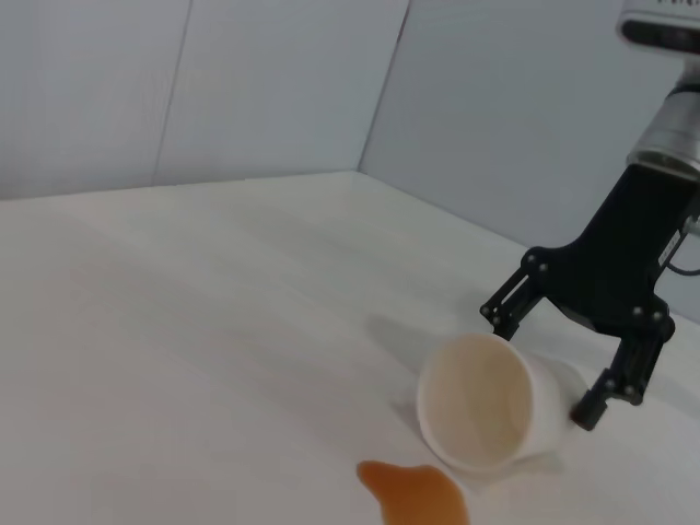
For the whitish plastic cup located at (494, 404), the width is 8.5 cm.
